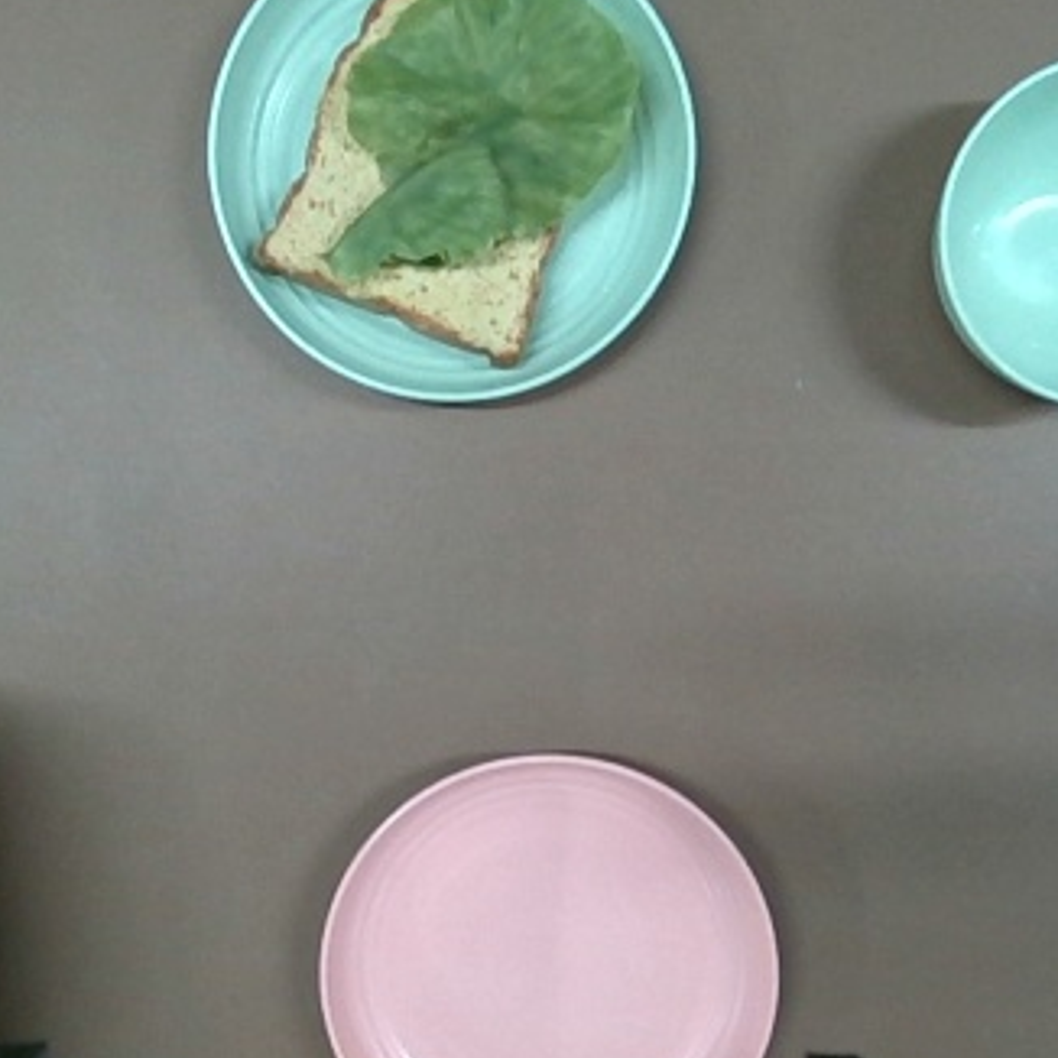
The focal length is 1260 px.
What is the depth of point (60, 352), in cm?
54.1
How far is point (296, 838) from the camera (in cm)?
56.4
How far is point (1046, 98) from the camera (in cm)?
49.0
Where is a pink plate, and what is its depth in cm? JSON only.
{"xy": [550, 975], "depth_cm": 56.6}
